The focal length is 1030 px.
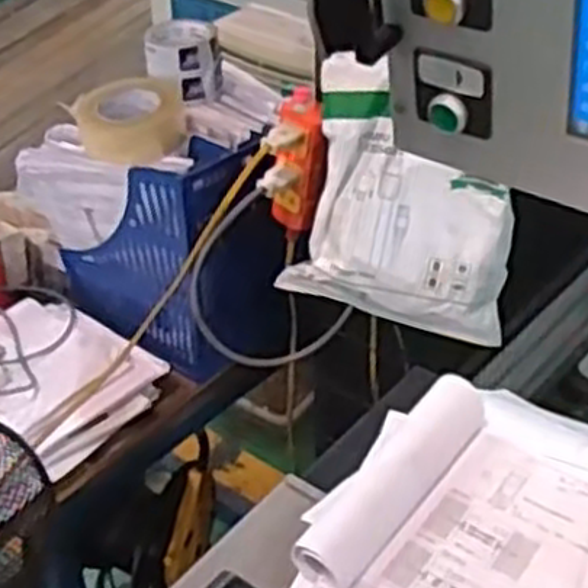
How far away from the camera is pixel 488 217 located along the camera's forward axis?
103.0 cm

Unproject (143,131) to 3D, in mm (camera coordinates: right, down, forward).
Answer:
(-189, -203, 1289)

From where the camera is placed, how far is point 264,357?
1.387m

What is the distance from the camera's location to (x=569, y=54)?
66.1 centimetres

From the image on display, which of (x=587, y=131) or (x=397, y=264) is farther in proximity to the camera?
(x=397, y=264)

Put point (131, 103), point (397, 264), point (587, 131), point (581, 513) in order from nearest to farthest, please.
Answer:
point (587, 131) < point (581, 513) < point (397, 264) < point (131, 103)

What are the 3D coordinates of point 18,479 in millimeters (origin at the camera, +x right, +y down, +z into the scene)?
(-322, 217, 1194)

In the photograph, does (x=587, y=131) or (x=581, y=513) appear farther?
(x=581, y=513)

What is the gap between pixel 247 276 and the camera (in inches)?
51.88

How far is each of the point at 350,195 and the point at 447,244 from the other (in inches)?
4.30

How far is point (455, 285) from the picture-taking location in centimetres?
104.9

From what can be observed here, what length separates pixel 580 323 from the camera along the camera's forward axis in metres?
2.318

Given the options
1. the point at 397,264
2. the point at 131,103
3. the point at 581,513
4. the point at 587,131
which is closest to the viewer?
the point at 587,131

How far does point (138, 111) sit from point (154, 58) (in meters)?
0.112

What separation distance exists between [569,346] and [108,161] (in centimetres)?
140.3

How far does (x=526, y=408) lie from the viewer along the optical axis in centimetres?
87.1

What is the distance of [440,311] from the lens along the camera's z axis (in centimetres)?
106.5

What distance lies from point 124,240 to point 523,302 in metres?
1.019

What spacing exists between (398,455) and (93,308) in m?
0.800

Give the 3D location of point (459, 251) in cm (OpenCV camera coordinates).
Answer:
(16.6, -4.2, 104.0)

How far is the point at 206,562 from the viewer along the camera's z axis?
76.2cm

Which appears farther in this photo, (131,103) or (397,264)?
(131,103)

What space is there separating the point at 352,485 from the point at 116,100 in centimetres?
71.5
